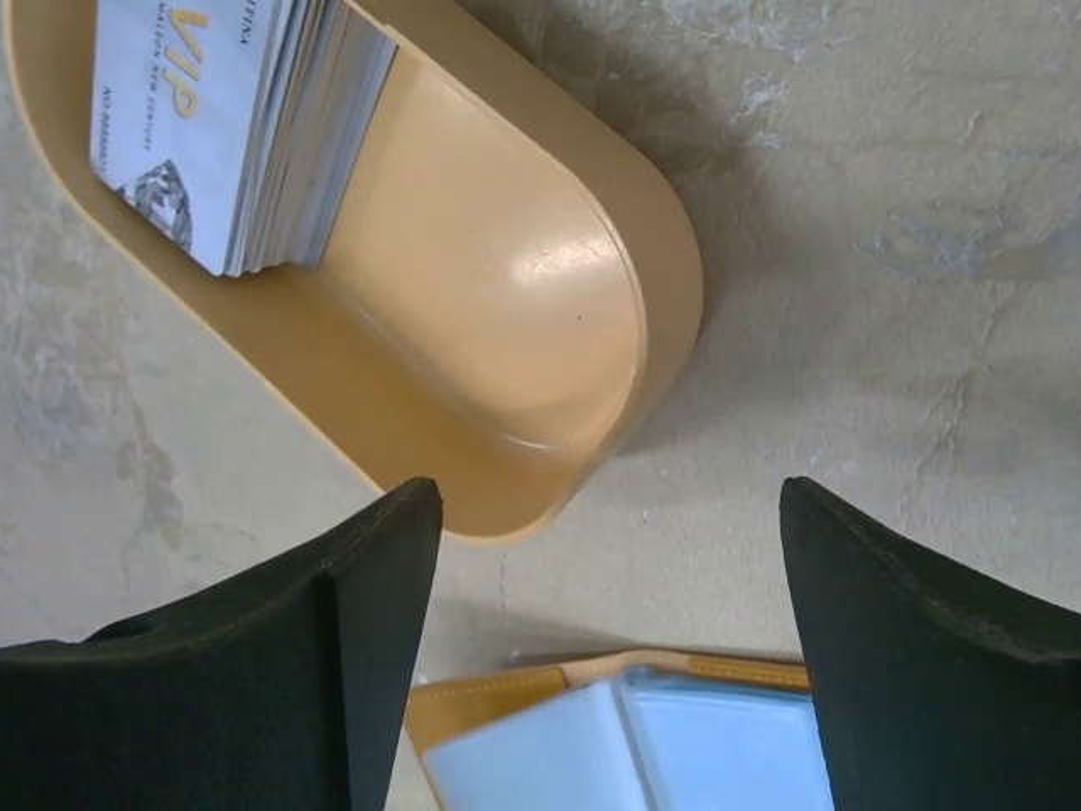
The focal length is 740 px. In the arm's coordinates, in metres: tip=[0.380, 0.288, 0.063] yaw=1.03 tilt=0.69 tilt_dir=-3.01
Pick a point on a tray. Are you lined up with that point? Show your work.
Tray: at (475, 347)
Going straight down, the gripper lands at: (696, 415)
Gap right in the picture: about -0.068 m
Gap up in the picture: about 0.010 m
Picture right, in the arm's axes = (cos(yaw), sin(yaw)) = (cos(1.03), sin(1.03)) = (0.515, 0.857)
Picture up, in the arm's axes = (-sin(yaw), cos(yaw)) = (-0.857, 0.515)
Move = gap right * picture right + gap up * picture up = -0.068 * (0.515, 0.857) + 0.010 * (-0.857, 0.515) = (-0.044, -0.053) m
Goal = tip + move = (0.380, 0.288) + (-0.044, -0.053) = (0.336, 0.235) m
Length of the move = sqrt((-0.044)^2 + (-0.053)^2) = 0.069 m
Lined up (within 0.02 m)? 0.069 >= 0.02, so no
